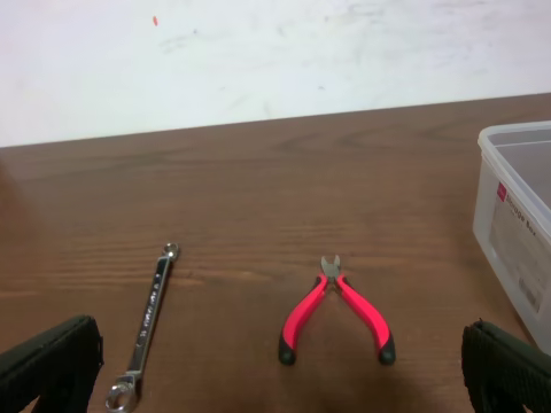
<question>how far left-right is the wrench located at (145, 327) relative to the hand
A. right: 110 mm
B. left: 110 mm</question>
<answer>B</answer>
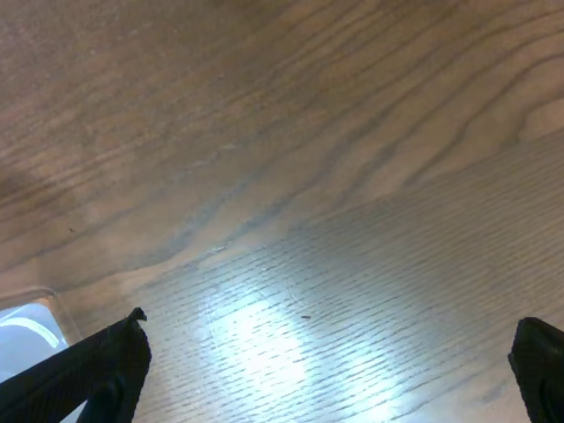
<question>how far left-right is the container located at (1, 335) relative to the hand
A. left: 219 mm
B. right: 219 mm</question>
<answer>A</answer>
